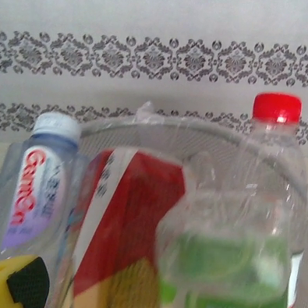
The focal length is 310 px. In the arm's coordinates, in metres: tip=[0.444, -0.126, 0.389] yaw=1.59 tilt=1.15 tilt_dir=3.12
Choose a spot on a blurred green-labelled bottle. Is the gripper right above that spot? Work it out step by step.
Blurred green-labelled bottle: pixel (225, 285)
Where the gripper would land: (191, 306)
Error right in the picture ~ 0.013 m
Error up in the picture ~ 0.007 m
Picture right, in the arm's axes = (cos(yaw), sin(yaw)) = (cos(1.59), sin(1.59)) = (-0.019, 1.000)
Picture up, in the arm's axes = (-sin(yaw), cos(yaw)) = (-1.000, -0.019)
Move = error right * picture right + error up * picture up = 0.013 * (-0.019, 1.000) + 0.007 * (-1.000, -0.019) = (-0.007, 0.013) m
Goal = tip + move = (0.444, -0.126) + (-0.007, 0.013) = (0.437, -0.113) m
Distance to move = sqrt((-0.007)**2 + 0.013**2) = 0.015 m
Lined up (within 0.02 m)? 0.015 < 0.02, so yes
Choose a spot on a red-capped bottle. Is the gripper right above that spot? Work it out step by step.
Red-capped bottle: pixel (277, 128)
Where the gripper would land: (191, 306)
Error right in the picture ~ 0.058 m
Error up in the picture ~ 0.121 m
Picture right, in the arm's axes = (cos(yaw), sin(yaw)) = (cos(1.59), sin(1.59)) = (-0.019, 1.000)
Picture up, in the arm's axes = (-sin(yaw), cos(yaw)) = (-1.000, -0.019)
Move = error right * picture right + error up * picture up = 0.058 * (-0.019, 1.000) + 0.121 * (-1.000, -0.019) = (-0.122, 0.056) m
Goal = tip + move = (0.444, -0.126) + (-0.122, 0.056) = (0.322, -0.070) m
Distance to move = sqrt((-0.122)**2 + 0.056**2) = 0.134 m
Lined up (within 0.02 m)? 0.134 >= 0.02, so no
